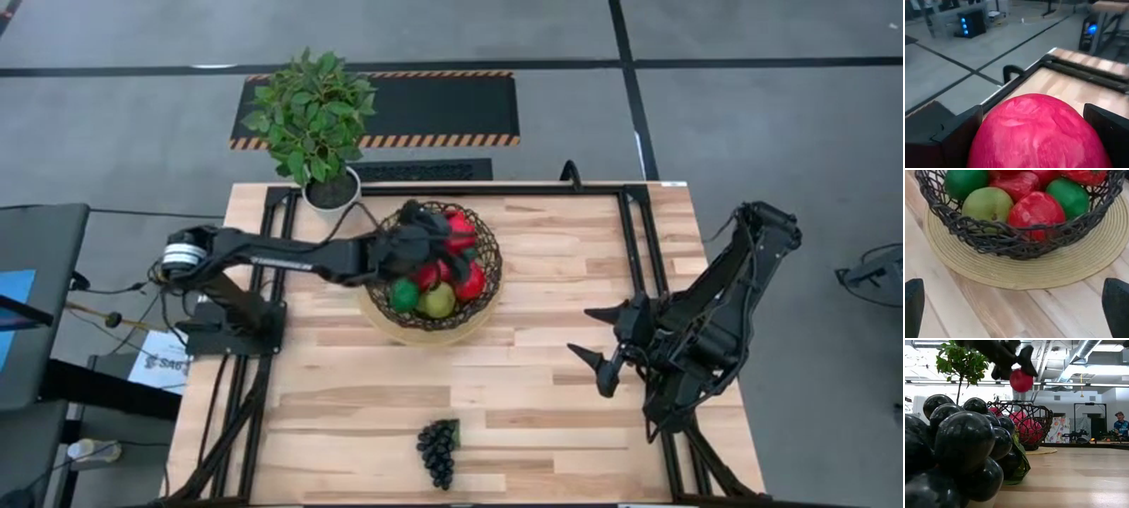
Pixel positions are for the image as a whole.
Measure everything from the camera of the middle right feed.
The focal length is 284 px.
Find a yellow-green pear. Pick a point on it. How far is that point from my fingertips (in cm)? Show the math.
Where the fingertips would meet: pixel (1016, 290), depth ~ 10.9 cm
Yellow-green pear: pixel (986, 206), depth ~ 41.5 cm
Ahead = object depth - fingertip depth = 41.5 - 10.9 = 30.6 cm
Right of the fingertips ~ -1.3 cm
Down from the fingertips ~ -7.1 cm
Total distance = sqrt(ahead**2 + right**2 + down**2) = sqrt(30.6**2 + (-1.3)**2 + (-7.1)**2) = 31.4 cm
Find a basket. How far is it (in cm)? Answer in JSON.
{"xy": [1010, 240], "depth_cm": 34.9}
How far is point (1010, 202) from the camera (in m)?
0.428
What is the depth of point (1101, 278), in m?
0.407
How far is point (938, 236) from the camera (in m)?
0.482
